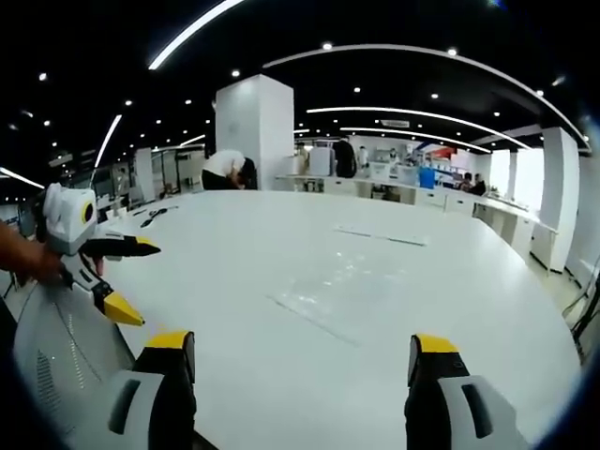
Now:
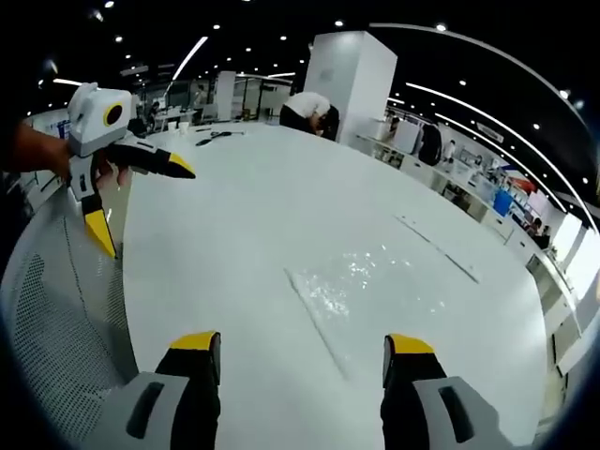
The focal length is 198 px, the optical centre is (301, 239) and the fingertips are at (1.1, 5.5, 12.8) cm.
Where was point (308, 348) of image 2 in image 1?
[317, 338]
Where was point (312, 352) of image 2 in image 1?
[322, 340]
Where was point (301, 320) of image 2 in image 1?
[300, 324]
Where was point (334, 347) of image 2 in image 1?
[336, 330]
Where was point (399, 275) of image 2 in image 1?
[359, 267]
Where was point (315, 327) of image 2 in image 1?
[314, 324]
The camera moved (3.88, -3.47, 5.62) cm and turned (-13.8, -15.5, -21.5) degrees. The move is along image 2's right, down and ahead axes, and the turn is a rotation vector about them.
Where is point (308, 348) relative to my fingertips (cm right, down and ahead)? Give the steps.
Same point in image 1: (317, 338)
Lens distortion: large, but it has little effect on this depth
Without the rotation = (317, 338) rotated by (13.8, 15.5, 21.5) degrees = (341, 296)
Shift in y = 296 − 348 = -52 px
Pixels from centre = 296 − 239 = 57 px
Depth = (focal length × move down − pixels from centre × move ahead) / shift = (198 × (-3.47) − 57 × 5.62) / (-52) = (-687.06 − 320.34) / (-52) = -1007.4 / (-52) = 19.4 cm
Right of the camera ≈ 0.8 cm
Down from the camera ≈ 12.0 cm
From the fingertips = (right, down, depth) − fingertips = (0.8, 12.0, 19.4) − (1.1, 5.5, 12.8) = (-0.3, 6.5, 6.6) cm
Would the fingertips close on that exact spot? no
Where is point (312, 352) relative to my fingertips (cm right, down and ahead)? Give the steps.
Same point in image 1: (322, 340)
Lens distortion: large, but it has little effect on this depth
Without the rotation = (322, 340) rotated by (13.8, 15.5, 21.5) degrees = (344, 299)
Shift in y = 299 − 352 = -53 px
Pixels from centre = 299 − 239 = 60 px
Depth = (focal length × move down − pixels from centre × move ahead) / shift = (198 × (-3.47) − 60 × 5.62) / (-53) = (-687.06 − 337.2) / (-53) = -1024.26 / (-53) = 19.3 cm
Right of the camera ≈ 1.3 cm
Down from the camera ≈ 12.6 cm
From the fingertips = (right, down, depth) − fingertips = (1.3, 12.6, 19.3) − (1.1, 5.5, 12.8) = (0.2, 7.1, 6.5) cm
Would the fingertips close on that exact spot? no
